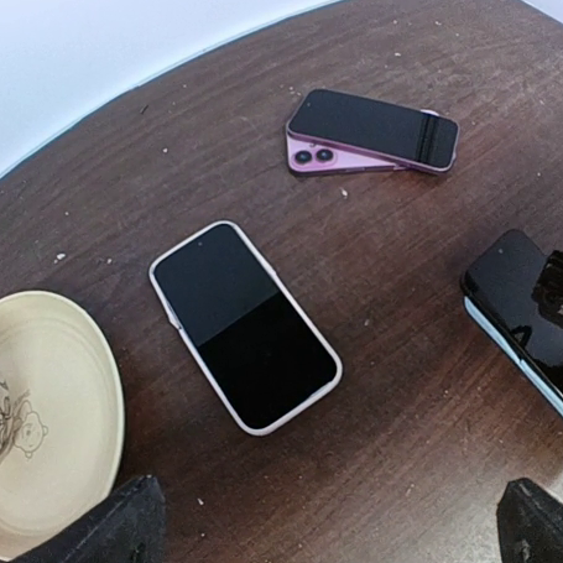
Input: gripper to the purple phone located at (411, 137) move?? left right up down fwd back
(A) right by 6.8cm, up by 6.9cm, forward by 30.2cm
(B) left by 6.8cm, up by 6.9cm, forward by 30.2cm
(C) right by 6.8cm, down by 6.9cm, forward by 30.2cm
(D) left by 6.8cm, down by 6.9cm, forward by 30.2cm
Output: A
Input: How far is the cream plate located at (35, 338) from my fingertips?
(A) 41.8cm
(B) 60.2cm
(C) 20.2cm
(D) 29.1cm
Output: D
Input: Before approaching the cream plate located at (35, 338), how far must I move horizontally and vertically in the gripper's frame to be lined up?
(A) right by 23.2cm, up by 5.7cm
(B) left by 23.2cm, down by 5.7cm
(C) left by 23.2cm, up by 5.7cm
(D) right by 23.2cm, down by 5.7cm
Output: B
